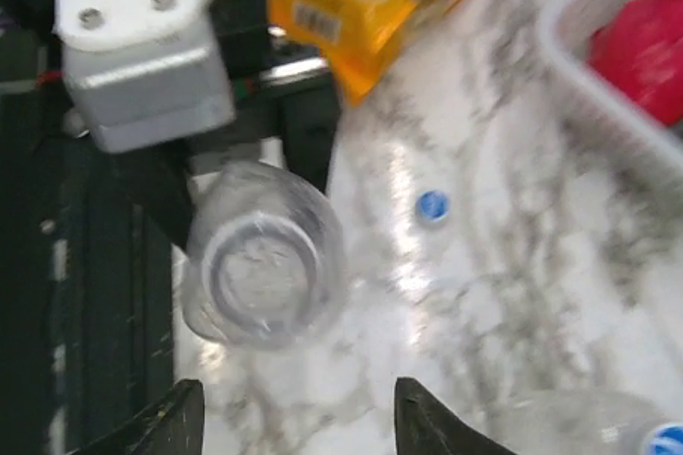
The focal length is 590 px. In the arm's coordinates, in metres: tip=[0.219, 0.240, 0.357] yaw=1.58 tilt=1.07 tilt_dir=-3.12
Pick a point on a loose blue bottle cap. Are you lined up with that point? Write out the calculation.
Loose blue bottle cap: at (435, 207)
Going straight down, the gripper lands at: (326, 422)
Gap right in the image ≈ 0.093 m
Gap up in the image ≈ 0.174 m
Image right, in the arm's axes = (cos(yaw), sin(yaw)) = (cos(1.58), sin(1.58)) = (-0.009, 1.000)
Image up, in the arm's axes = (-sin(yaw), cos(yaw)) = (-1.000, -0.009)
Move = gap right · image right + gap up · image up = 0.093 · (-0.009, 1.000) + 0.174 · (-1.000, -0.009) = (-0.175, 0.091) m
Goal = tip + move = (0.219, 0.240) + (-0.175, 0.091) = (0.044, 0.331) m
Length of the move = √((-0.175)² + 0.091²) = 0.197 m
Lined up (within 0.02 m)? 0.197 ≥ 0.02, so no
